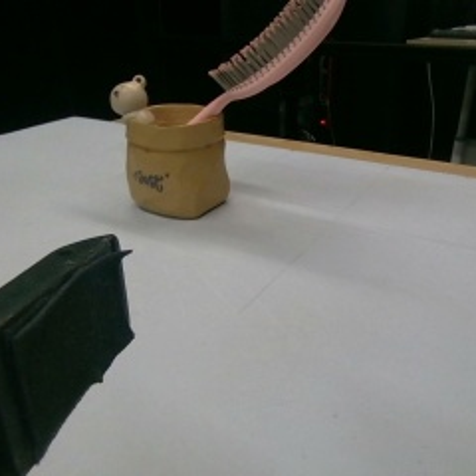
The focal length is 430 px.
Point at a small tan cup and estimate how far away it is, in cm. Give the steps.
Position in the image: (177, 173)
Endpoints: (127, 160), (223, 160)
Apparent size = 223 − 127 = 96 px
True size ≈ 7.5 cm
Depth = focal length × true size / apparent size = 430 × 7.5 / 96 = 33.6 cm
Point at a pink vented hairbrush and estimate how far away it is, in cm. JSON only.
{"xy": [276, 52], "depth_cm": 30.0}
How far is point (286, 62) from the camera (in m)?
0.290
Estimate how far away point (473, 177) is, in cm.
42.7
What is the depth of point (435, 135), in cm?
168.3
